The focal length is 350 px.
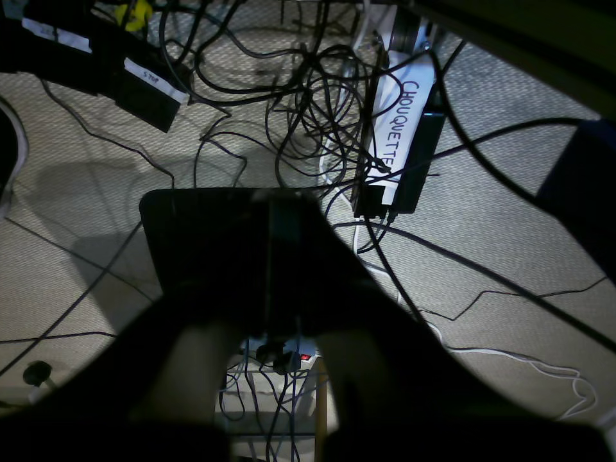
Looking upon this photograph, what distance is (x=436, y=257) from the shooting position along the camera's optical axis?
816 mm

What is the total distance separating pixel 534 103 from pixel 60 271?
1002 mm

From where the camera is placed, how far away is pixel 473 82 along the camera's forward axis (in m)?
0.565

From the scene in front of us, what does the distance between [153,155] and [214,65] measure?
20.2 centimetres

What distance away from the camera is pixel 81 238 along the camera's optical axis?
73.1 centimetres

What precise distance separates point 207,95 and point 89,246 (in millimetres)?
455

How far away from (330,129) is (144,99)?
0.984ft

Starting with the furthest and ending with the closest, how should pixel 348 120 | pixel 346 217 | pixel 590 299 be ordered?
pixel 590 299, pixel 346 217, pixel 348 120

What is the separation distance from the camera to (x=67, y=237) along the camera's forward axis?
72.8 centimetres

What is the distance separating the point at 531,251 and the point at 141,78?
0.840 meters

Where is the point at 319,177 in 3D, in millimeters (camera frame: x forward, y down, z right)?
(635, -97, 20)

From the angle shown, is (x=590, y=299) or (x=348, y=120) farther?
(x=590, y=299)

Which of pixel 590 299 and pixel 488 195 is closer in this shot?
pixel 488 195

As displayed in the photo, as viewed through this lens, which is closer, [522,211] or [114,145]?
[114,145]

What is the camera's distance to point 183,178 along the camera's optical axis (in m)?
0.646

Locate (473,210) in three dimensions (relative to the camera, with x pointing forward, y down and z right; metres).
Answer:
(0.732, -0.041, 0.333)

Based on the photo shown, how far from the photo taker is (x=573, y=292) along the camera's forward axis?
2.845ft

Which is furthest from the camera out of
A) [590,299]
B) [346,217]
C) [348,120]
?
[590,299]

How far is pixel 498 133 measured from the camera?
2.016ft

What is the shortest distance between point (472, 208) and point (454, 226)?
0.052m

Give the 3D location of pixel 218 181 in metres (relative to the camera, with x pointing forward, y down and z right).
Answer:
(0.646, -0.094, -0.169)

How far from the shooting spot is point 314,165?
2.051ft

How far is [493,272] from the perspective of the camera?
0.837 m
